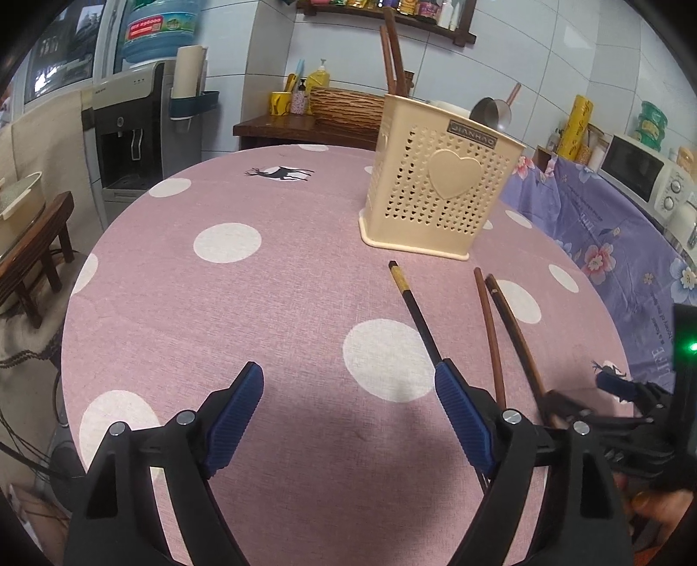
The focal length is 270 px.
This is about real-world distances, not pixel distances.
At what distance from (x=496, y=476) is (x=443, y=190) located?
241 mm

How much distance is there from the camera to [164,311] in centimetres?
16.9

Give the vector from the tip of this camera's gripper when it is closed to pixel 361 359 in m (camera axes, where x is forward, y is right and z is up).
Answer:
(0.047, 0.008, -0.011)

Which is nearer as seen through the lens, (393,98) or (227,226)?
(393,98)

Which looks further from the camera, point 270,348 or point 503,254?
point 503,254

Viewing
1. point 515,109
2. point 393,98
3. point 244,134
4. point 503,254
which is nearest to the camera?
point 393,98

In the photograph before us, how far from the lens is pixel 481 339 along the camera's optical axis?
0.21 m

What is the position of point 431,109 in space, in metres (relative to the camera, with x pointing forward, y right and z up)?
(0.176, 0.068, 0.151)

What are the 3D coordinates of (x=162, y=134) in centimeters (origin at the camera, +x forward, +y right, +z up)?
(53.6, -54.6, 46.2)

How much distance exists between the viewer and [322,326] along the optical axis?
192 mm

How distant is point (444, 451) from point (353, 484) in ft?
0.20

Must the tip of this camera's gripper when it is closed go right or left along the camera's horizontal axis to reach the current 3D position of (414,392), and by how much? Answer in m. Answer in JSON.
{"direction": "right", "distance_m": 0.043}

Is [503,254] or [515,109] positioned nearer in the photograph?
[503,254]

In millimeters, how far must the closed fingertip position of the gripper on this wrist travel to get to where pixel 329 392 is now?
38

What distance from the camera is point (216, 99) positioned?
617 millimetres

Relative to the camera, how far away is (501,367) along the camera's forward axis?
186 mm

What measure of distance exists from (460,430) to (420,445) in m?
0.07

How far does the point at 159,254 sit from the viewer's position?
0.691 ft

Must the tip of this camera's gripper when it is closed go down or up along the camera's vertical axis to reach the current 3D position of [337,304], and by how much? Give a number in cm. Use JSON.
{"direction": "up", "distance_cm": 2.5}

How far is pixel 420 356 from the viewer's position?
0.19 metres

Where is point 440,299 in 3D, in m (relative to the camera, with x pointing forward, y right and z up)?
(0.238, 0.084, -0.007)

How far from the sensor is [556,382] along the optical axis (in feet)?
0.61

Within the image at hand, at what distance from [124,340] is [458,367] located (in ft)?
0.83

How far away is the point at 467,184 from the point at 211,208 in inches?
11.35

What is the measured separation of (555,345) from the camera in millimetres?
222

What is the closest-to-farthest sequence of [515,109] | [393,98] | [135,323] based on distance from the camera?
1. [135,323]
2. [393,98]
3. [515,109]

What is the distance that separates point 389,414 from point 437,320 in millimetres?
98
